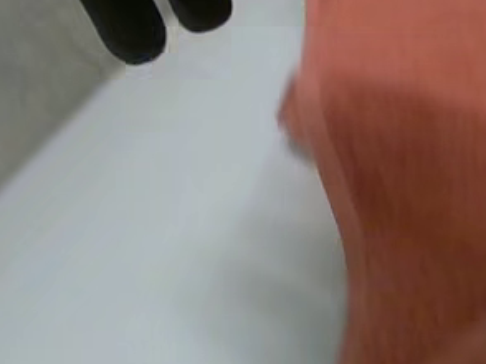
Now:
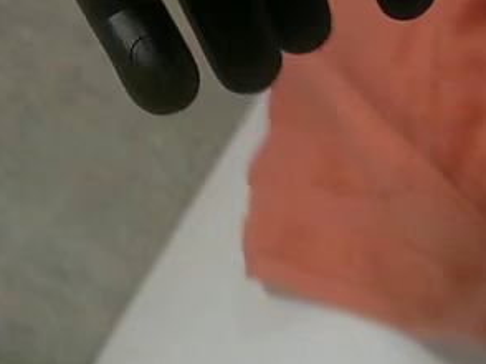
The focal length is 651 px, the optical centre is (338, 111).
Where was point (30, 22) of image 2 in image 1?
out of view
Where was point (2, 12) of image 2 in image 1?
out of view
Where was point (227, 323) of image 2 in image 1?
out of view
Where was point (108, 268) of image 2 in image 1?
out of view
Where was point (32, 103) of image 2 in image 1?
out of view
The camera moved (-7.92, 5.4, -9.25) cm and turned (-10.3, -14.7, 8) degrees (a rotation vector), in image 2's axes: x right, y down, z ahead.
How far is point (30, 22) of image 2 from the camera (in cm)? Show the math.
In image 1: out of view, so can't triangulate
Depth ≈ 60.5 cm
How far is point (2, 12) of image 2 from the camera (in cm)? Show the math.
In image 1: out of view, so can't triangulate
Depth ≈ 59.4 cm
